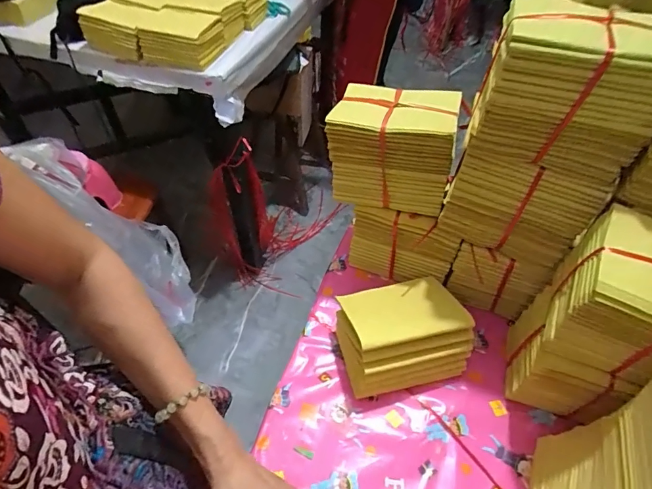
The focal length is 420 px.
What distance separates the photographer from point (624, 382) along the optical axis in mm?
459

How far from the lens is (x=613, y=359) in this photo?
17.43 inches

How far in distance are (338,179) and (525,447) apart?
1.441 feet

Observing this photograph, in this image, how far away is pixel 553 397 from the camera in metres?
0.536

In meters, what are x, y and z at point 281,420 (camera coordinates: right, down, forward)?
(-0.060, 0.239, 0.565)

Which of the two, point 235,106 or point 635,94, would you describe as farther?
point 235,106

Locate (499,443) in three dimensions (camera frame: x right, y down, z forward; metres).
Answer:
(0.230, 0.265, 0.550)

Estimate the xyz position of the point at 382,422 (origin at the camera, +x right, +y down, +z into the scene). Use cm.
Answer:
(7.8, 24.4, 57.0)

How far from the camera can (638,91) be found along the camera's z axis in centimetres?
37.8

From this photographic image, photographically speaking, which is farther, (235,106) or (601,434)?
(235,106)

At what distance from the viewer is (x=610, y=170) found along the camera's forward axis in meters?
0.439

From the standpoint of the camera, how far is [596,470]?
0.443 metres

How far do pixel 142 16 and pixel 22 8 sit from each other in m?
0.398

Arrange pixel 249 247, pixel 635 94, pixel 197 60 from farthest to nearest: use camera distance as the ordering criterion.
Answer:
pixel 249 247
pixel 197 60
pixel 635 94

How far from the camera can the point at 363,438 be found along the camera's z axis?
1.819ft

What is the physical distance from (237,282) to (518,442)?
1.207 meters

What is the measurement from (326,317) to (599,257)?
38.7cm

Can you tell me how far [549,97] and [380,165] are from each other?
0.684 feet

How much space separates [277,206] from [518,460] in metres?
1.430

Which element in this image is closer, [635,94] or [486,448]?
[635,94]

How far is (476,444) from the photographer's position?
21.61 inches

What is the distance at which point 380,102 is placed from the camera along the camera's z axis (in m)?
0.544

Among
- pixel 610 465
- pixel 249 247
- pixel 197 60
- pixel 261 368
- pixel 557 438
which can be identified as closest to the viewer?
pixel 610 465
